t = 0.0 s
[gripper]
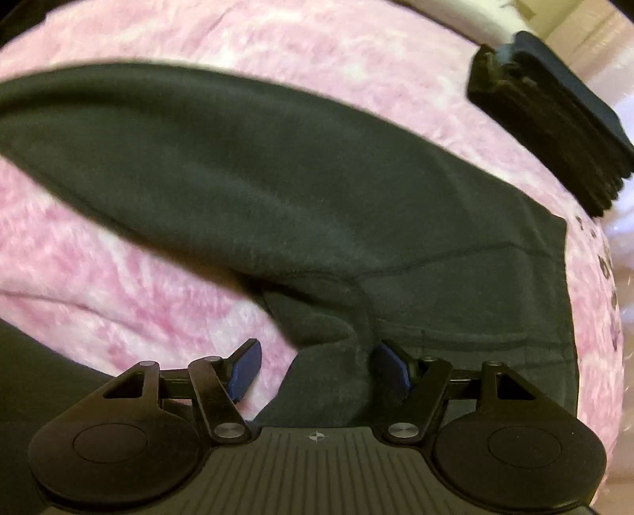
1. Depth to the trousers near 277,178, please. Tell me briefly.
The depth is 0.153 m.
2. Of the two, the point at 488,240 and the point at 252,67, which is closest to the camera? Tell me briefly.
Going with the point at 488,240.
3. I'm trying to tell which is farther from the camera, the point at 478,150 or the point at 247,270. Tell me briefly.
The point at 478,150 is more distant.
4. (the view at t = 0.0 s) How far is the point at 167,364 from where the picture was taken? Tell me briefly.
I'd say 0.124 m.
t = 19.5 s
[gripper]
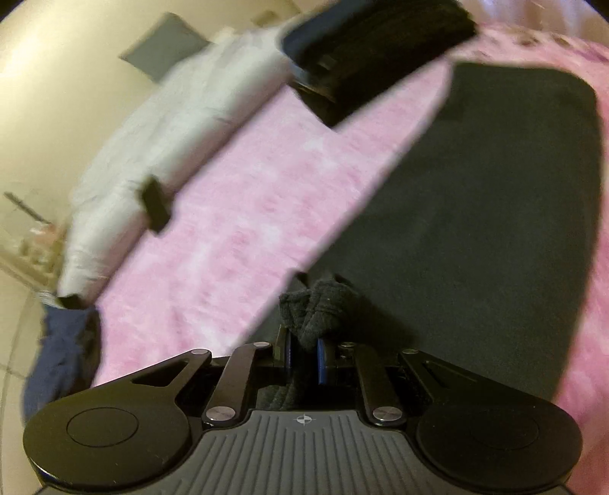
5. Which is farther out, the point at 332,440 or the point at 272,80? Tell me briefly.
It's the point at 272,80.
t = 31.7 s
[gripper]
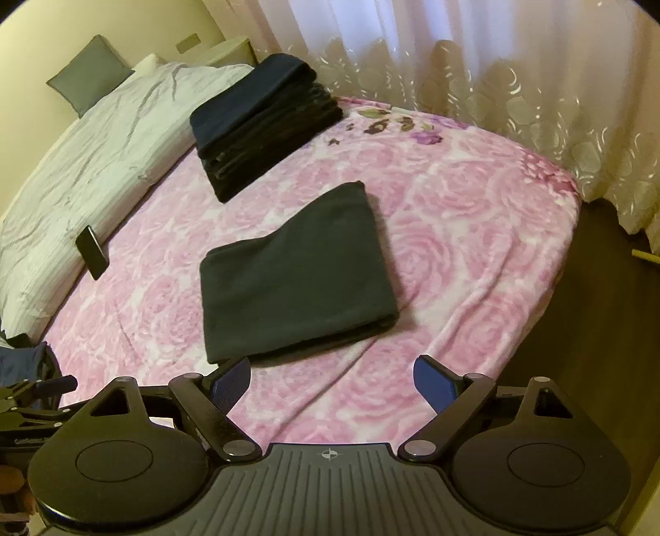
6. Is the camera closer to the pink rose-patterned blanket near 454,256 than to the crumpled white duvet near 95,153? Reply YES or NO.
YES
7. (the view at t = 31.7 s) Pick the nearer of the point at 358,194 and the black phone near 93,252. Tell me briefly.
Closer: the point at 358,194
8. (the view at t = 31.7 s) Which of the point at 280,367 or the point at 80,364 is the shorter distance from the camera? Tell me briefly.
The closer one is the point at 280,367.
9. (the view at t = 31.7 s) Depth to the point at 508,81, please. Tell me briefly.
About 0.695 m from the camera.
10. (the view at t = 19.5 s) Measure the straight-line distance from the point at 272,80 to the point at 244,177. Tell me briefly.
0.379 m
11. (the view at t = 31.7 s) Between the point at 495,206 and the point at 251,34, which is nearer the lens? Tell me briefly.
The nearer one is the point at 495,206.
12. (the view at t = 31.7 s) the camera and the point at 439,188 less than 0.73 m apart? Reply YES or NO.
YES
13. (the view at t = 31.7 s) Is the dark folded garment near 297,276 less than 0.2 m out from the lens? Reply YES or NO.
NO
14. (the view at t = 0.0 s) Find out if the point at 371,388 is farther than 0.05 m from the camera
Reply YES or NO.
YES
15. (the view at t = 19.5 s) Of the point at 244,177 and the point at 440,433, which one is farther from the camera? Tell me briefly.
Probably the point at 244,177.
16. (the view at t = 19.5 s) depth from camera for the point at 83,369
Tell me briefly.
0.482 m, roughly.
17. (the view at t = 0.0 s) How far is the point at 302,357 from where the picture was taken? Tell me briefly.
Roughly 0.129 m from the viewpoint.
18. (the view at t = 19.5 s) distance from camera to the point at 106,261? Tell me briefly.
0.652 m.
